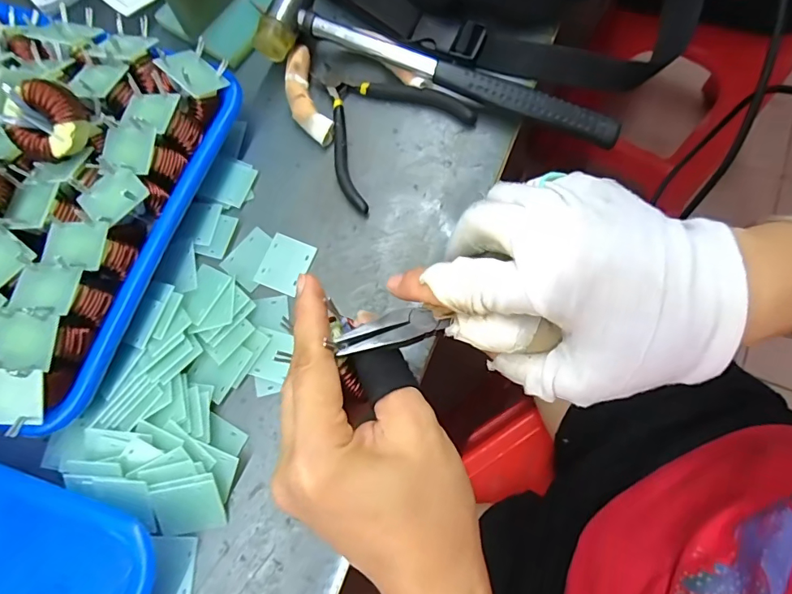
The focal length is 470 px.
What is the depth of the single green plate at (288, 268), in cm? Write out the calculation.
Endpoints: (296, 240), (273, 290)
Actual size ≈ 3.6 cm
Apparent size = sqrt((296 - 273)^2 + (290 - 240)^2) = 55 px
Distance = focal length * actual size / apparent size = 470 * 3.6 / 55 = 30.8 cm
